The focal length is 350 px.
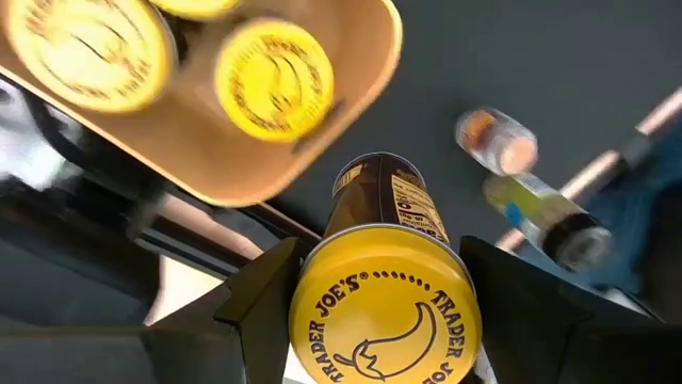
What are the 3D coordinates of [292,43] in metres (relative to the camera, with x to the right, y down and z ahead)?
(-0.021, -0.063, 0.141)

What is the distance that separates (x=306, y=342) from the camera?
8.4cm

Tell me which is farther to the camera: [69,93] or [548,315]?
[69,93]

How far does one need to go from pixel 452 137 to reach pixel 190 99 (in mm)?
207

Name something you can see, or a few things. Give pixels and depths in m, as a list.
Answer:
- yellow lid (319,280): 0.080 m
- yellow-lidded spice jar (385,309): 0.080 m

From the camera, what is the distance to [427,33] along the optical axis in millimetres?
246

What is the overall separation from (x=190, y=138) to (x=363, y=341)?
0.174m

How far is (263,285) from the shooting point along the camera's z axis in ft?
0.237

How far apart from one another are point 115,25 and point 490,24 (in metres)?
0.240

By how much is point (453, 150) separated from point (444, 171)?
0.020 metres

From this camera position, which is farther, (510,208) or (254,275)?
(510,208)

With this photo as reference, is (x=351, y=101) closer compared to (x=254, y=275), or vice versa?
(x=254, y=275)

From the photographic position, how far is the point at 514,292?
0.229 feet

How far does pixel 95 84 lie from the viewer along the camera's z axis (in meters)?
0.126

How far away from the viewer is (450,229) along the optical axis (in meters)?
0.352

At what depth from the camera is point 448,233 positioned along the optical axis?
355 millimetres

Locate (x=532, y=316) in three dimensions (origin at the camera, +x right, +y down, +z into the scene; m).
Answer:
(0.035, 0.023, 0.064)

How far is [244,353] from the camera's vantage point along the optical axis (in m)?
0.062
